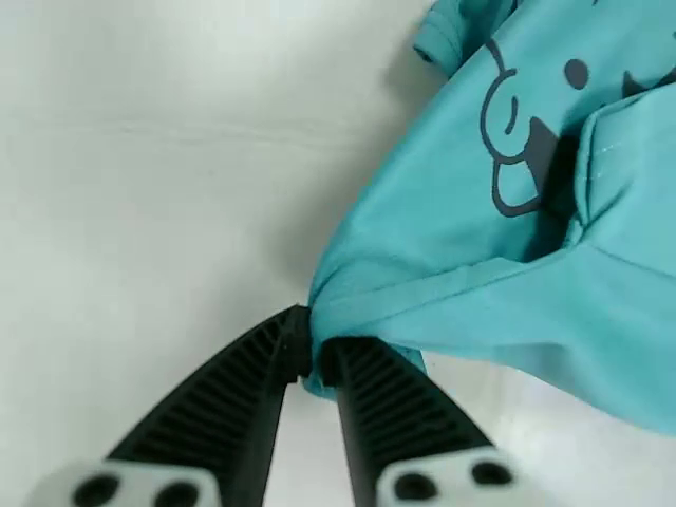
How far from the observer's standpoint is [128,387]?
0.962 ft

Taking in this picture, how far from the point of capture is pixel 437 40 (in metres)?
0.207

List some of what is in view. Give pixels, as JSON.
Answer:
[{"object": "teal shirt", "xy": [508, 212]}]

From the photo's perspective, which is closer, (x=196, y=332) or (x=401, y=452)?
(x=401, y=452)

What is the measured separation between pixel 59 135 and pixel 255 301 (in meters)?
0.151

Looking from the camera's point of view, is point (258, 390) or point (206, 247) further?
point (206, 247)

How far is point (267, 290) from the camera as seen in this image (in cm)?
26.3

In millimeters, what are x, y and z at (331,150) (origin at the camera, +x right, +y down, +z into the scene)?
(-3, -53, 243)

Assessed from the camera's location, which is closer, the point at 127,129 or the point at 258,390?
the point at 258,390

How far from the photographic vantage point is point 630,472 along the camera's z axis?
231 millimetres

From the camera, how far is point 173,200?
268 millimetres

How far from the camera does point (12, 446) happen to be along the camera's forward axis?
323mm

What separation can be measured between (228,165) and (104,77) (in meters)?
0.088

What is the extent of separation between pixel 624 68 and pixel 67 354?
33.5cm

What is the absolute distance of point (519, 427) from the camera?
0.787 feet

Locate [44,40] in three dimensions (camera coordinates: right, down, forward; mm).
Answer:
(-167, -122, 273)

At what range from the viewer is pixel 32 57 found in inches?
10.87
